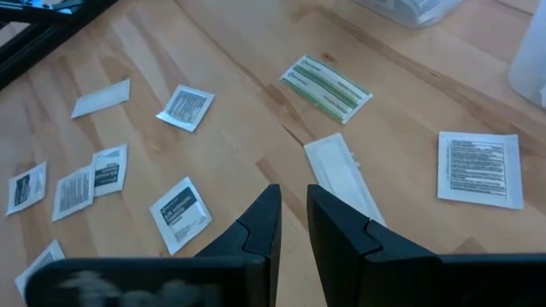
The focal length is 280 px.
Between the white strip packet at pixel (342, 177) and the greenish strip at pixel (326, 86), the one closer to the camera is the white strip packet.
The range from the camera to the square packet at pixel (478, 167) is 20.8 cm.
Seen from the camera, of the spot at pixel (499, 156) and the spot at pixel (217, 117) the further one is the spot at pixel (217, 117).
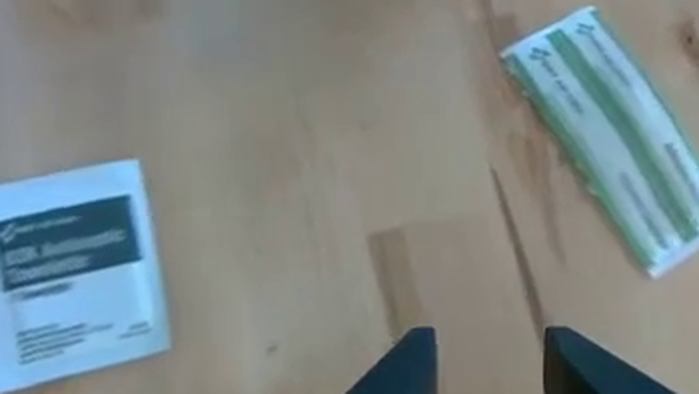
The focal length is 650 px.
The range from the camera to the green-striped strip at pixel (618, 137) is 20.5 cm.
